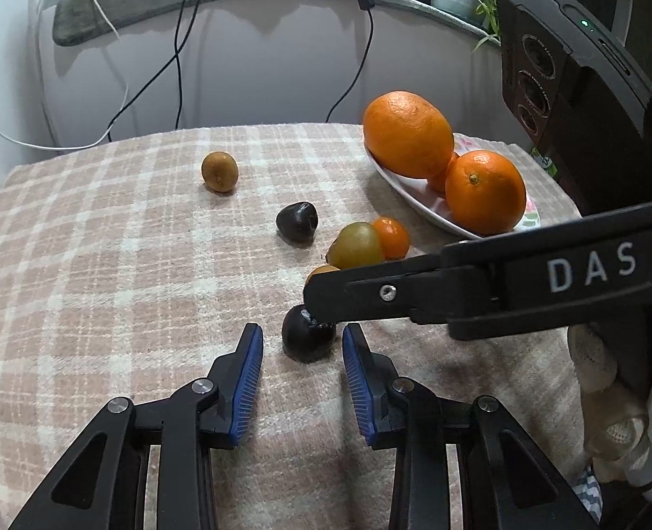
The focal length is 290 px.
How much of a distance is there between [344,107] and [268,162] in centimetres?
30.6

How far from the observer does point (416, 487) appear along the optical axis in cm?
4.1

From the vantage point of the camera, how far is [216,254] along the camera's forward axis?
16.0cm

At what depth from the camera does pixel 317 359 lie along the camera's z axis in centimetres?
13.3

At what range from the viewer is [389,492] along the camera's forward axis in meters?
0.096

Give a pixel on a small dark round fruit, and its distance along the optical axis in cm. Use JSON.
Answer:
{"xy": [307, 336], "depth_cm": 12.3}

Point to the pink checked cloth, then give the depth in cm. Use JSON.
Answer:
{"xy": [75, 251], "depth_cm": 13.6}

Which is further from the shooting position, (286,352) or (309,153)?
(309,153)

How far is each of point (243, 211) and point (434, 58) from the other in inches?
19.19

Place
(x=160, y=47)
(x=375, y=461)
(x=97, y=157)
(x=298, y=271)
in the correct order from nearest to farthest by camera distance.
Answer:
(x=375, y=461) → (x=298, y=271) → (x=97, y=157) → (x=160, y=47)

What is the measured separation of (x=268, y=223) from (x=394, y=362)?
0.116 m

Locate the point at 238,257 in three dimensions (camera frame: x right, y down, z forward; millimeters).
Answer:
(-51, -5, 163)

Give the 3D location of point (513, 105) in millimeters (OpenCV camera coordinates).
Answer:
(103, -83, 112)

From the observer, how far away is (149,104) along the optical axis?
1.059 feet

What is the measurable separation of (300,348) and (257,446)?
4.9cm

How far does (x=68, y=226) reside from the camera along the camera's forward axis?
0.145 m

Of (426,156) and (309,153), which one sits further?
(309,153)

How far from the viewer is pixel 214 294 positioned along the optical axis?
0.145 m

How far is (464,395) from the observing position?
0.429 ft
